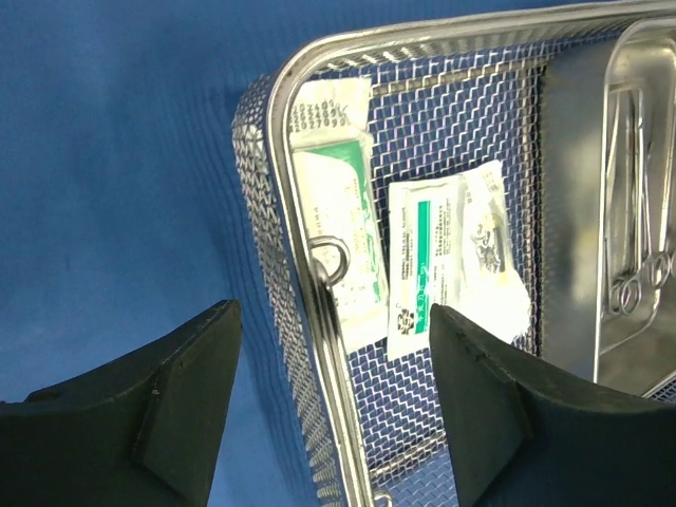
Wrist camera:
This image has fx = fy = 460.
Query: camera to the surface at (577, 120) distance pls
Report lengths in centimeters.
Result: ~23.7 cm
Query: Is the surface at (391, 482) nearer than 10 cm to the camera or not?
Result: no
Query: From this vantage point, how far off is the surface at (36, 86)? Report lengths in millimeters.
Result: ~150 mm
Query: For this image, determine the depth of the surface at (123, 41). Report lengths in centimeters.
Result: ~15.9 cm
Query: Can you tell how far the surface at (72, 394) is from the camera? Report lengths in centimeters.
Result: ~7.3 cm
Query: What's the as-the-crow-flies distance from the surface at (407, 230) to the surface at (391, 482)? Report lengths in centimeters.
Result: ~15.6 cm
